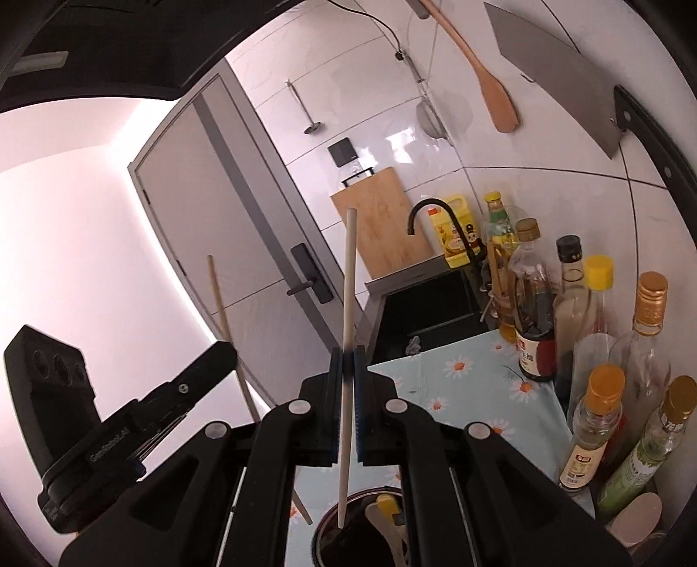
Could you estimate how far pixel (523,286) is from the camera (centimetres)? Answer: About 31.1 centimetres.
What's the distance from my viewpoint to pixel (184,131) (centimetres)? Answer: Close to 97.5 centimetres.
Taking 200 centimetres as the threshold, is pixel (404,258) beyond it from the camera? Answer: no
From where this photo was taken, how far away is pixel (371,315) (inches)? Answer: It's roughly 35.9 inches from the lens.
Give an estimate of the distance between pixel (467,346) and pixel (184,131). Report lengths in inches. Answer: Around 57.6 inches, point to point.
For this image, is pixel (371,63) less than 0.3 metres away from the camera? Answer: no
